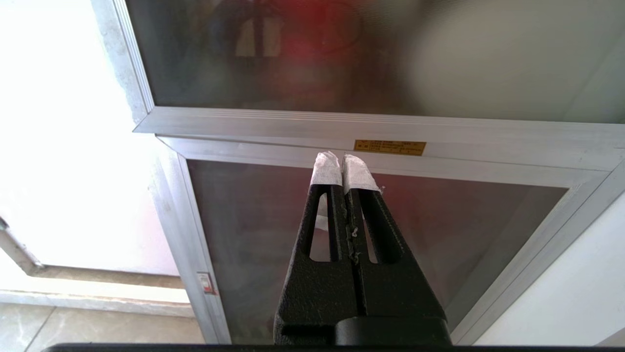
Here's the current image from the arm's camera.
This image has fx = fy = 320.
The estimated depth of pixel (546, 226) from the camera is 47.5 centimetres.
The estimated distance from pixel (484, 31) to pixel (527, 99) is 10.2 centimetres.
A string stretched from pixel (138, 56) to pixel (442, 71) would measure 34.7 centimetres.
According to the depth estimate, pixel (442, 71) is 35.7 centimetres from the camera.
